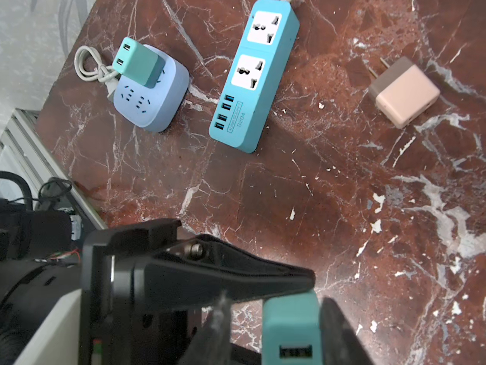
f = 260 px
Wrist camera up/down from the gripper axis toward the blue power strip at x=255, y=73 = up
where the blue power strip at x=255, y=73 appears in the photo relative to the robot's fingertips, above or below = above
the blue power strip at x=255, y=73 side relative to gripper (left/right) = left
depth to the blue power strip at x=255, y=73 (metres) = 0.288
